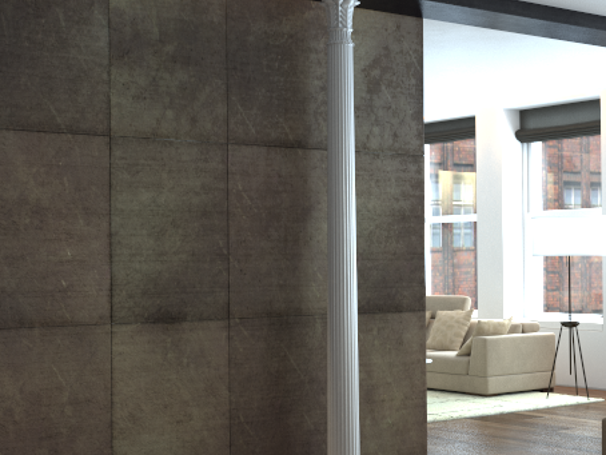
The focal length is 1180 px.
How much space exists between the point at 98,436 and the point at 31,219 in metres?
1.20

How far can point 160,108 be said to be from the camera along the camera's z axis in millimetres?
6515

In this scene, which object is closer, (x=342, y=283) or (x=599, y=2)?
(x=342, y=283)

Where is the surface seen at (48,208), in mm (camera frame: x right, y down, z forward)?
(-1310, -96, 6090)

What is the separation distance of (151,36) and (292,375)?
84.1 inches

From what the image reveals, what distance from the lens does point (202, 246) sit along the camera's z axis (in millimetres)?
6651

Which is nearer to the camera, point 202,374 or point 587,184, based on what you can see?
point 202,374

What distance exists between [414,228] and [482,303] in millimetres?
5868

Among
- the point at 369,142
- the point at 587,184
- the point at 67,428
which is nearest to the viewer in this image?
the point at 67,428

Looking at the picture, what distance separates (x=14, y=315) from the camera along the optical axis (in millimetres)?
5956

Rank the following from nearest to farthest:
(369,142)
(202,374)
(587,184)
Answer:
(202,374) → (369,142) → (587,184)

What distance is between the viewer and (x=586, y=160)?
12.6 m

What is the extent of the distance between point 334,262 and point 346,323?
0.36m

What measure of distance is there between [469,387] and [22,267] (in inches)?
250

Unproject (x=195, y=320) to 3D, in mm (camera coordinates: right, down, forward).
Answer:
(-601, 523, 6608)

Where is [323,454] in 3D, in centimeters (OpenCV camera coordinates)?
(12, 137, 713)

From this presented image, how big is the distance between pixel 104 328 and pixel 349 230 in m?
1.56

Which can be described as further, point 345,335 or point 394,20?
point 394,20

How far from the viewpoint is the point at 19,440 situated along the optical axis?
5954mm

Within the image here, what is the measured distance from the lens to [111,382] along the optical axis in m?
6.28

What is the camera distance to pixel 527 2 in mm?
7716

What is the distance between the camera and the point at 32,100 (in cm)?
605

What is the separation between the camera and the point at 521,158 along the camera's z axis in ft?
43.6
